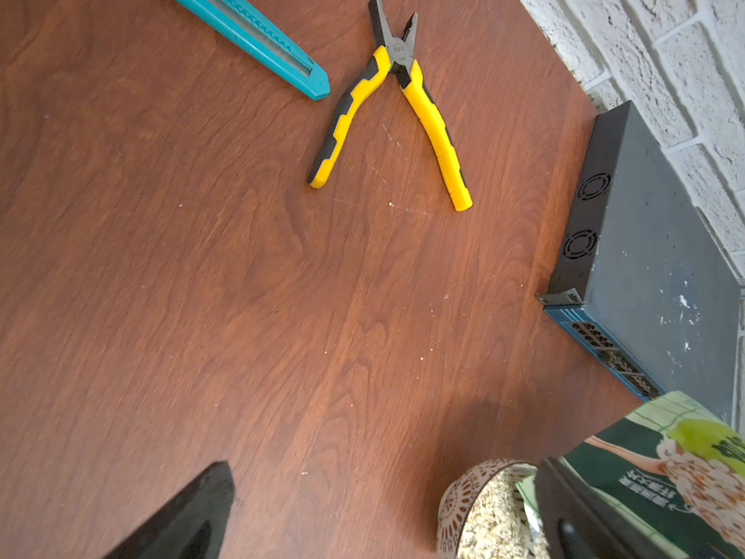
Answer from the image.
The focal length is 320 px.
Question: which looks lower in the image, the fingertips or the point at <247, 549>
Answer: the point at <247, 549>

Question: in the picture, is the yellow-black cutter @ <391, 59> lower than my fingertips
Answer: no

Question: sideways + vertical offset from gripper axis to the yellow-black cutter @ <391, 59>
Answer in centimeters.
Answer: right 0.4, up 12.9

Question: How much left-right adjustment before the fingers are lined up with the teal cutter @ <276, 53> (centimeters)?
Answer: left 7.4

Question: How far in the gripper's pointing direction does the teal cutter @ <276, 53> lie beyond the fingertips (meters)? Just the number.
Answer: 0.194

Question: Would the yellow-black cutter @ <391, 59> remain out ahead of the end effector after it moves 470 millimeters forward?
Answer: no

